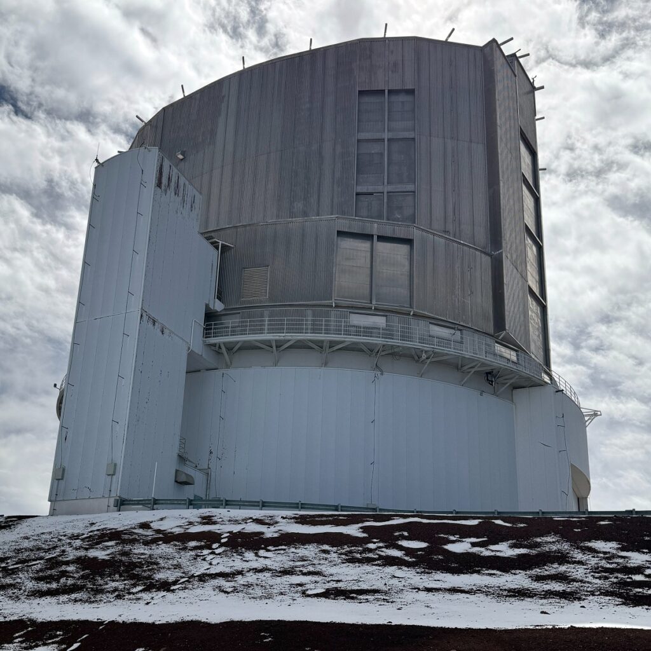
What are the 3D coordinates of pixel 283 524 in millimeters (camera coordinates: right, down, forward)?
(-1227, 5853, 24922)

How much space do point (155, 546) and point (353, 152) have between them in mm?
27071

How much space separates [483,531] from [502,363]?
58.9 feet

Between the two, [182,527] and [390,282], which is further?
[390,282]

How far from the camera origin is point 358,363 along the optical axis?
127 ft

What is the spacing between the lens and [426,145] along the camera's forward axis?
4462cm

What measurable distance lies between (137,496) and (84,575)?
11501 millimetres

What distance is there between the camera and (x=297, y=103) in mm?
46031

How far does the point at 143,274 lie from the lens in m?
34.1

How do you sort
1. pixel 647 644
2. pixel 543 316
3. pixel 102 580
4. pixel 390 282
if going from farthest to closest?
pixel 543 316 → pixel 390 282 → pixel 102 580 → pixel 647 644

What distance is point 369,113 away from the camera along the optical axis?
150 ft

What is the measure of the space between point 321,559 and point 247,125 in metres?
31.5

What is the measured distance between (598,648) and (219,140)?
128 ft

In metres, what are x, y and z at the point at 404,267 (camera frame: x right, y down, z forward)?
(3.82, -2.78, 40.88)

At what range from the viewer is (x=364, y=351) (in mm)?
38938

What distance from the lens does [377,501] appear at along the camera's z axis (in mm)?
36219

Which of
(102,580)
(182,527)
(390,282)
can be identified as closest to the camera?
(102,580)

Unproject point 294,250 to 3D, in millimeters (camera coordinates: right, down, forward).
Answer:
(-1536, -3677, 41281)

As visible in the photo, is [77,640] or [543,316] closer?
[77,640]

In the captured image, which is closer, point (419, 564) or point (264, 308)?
point (419, 564)

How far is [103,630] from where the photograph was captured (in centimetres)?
1555

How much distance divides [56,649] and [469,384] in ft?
93.6

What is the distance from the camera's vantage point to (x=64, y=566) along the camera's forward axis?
21234 mm
